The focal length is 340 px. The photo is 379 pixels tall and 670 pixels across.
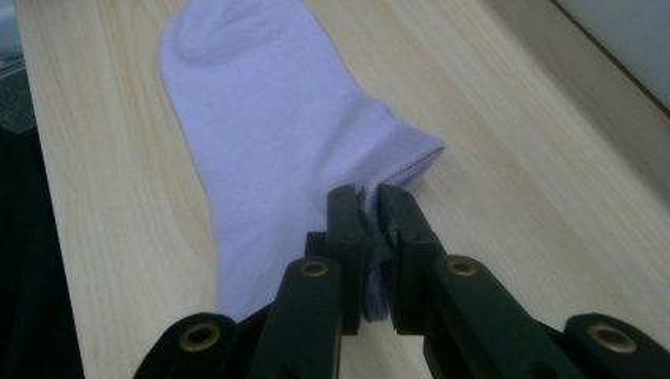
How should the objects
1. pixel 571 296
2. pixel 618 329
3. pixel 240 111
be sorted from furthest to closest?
pixel 240 111 > pixel 571 296 > pixel 618 329

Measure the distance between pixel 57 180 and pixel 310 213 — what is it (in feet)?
0.408

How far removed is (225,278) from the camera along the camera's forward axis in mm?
124

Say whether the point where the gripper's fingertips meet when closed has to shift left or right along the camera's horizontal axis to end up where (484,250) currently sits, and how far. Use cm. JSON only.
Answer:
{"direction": "right", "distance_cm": 5.1}

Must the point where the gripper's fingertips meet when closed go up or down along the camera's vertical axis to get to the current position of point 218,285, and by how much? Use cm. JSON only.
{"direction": "down", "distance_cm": 3.0}

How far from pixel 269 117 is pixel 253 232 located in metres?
0.059

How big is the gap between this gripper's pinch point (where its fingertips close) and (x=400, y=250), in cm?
4.2

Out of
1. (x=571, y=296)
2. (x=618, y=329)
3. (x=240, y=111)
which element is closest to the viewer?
(x=618, y=329)

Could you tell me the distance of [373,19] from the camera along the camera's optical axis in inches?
7.21

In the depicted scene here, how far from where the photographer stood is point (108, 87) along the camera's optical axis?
17.7cm

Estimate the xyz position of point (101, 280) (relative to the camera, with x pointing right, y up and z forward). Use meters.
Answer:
(-0.096, -0.038, 0.140)

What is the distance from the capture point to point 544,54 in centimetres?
16.8

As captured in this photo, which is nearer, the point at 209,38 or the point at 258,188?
the point at 258,188

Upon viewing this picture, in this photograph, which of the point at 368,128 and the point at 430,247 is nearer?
the point at 430,247

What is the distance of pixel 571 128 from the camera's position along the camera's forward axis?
0.152 metres

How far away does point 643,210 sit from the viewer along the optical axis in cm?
13.7

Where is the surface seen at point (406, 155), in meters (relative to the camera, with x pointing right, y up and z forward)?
(0.025, 0.012, 0.119)

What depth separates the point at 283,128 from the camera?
0.158 meters

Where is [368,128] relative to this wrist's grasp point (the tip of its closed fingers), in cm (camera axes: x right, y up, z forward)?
(0.6, 3.2, 3.2)

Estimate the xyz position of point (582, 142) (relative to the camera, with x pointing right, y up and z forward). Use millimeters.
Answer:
(109, 20, 149)

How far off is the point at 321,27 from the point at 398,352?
6.29 inches

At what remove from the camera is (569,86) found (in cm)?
16.0

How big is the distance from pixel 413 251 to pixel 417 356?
74 millimetres

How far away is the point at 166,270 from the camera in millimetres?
141

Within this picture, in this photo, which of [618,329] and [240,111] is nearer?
[618,329]

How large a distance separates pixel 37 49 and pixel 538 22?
26.9 centimetres

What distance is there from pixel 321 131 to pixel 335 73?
0.035 m
